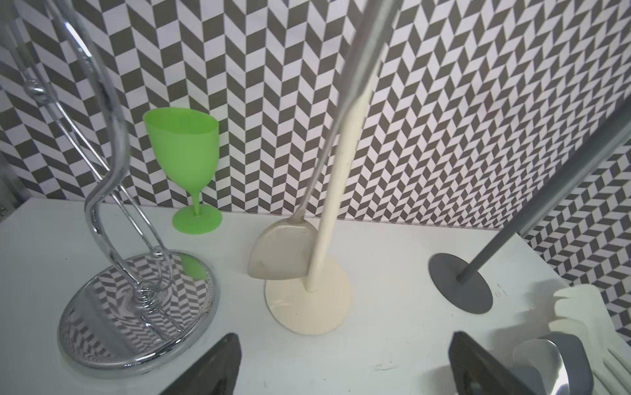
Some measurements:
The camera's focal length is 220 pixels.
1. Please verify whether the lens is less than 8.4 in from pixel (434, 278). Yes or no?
no
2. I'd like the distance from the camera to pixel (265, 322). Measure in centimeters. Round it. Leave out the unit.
31
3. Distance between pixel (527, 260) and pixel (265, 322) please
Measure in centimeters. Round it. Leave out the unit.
70
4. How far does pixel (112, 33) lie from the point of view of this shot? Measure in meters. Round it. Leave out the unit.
0.27
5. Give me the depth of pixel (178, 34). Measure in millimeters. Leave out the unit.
284
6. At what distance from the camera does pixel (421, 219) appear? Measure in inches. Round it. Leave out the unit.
24
